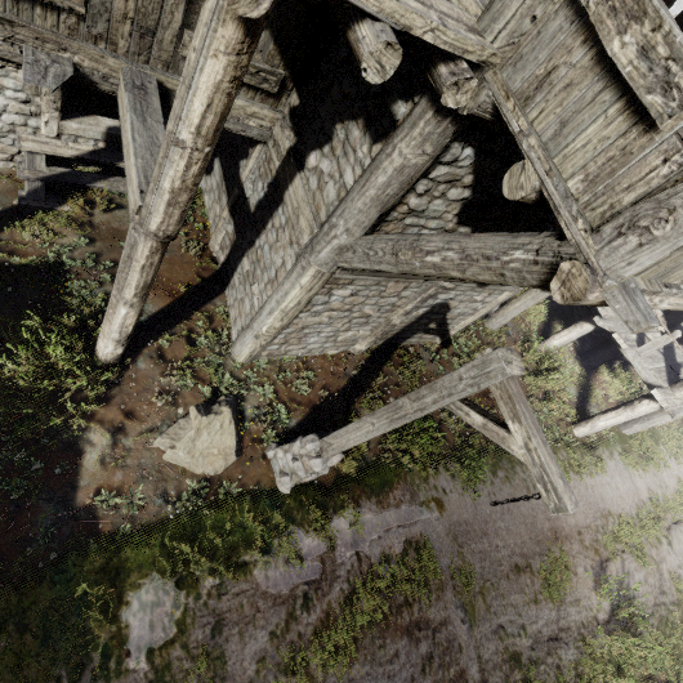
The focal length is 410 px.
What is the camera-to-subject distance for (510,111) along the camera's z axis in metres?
3.42

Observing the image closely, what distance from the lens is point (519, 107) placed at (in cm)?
342

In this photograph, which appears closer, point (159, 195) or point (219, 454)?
point (159, 195)

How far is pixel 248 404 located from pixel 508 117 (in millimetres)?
6125

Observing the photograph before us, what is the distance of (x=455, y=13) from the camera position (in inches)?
130

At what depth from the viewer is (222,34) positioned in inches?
109

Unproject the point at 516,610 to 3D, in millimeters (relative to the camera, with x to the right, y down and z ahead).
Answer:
(3306, 5076, 8163)

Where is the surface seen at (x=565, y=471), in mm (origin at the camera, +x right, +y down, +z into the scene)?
(5526, 3178, 10506)

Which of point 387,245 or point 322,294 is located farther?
point 322,294

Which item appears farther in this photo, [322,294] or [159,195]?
[322,294]

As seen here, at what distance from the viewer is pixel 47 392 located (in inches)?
247

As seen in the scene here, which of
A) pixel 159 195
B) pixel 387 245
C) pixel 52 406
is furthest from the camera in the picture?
pixel 52 406

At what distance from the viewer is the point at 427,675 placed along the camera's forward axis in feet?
22.6

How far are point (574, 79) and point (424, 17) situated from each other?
4.02ft

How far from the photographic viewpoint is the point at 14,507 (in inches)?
225

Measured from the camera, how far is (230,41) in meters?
2.80

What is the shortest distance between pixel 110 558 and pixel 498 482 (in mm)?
7569

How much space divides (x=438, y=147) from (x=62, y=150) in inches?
301

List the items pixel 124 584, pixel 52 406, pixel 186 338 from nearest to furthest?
1. pixel 124 584
2. pixel 52 406
3. pixel 186 338

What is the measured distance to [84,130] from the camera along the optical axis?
25.8ft

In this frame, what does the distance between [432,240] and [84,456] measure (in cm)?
594

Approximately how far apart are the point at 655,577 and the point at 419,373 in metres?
7.56

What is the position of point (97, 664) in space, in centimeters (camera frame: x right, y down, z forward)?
(-297, 391, 515)
